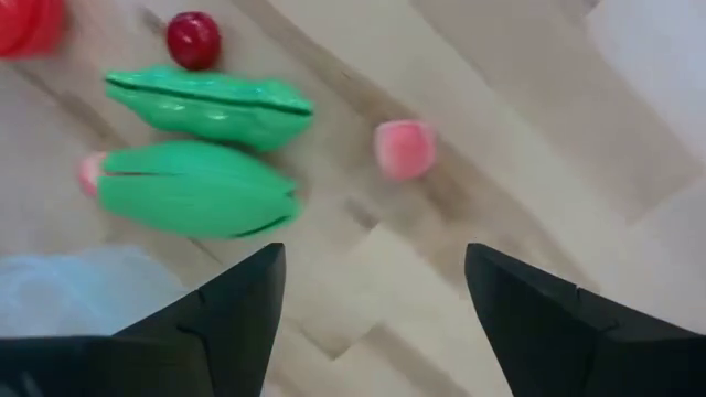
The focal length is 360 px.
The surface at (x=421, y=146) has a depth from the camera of 18 cm.
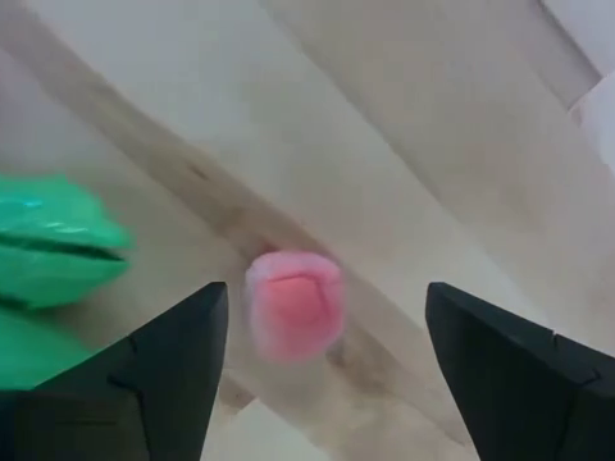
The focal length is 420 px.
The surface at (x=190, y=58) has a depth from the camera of 12 cm.
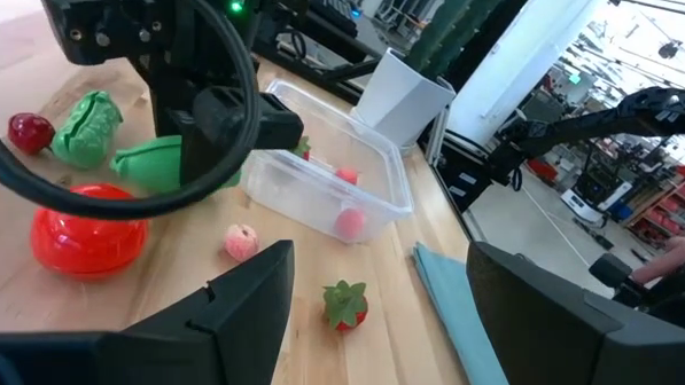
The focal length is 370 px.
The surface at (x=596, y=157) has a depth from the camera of 403 cm.
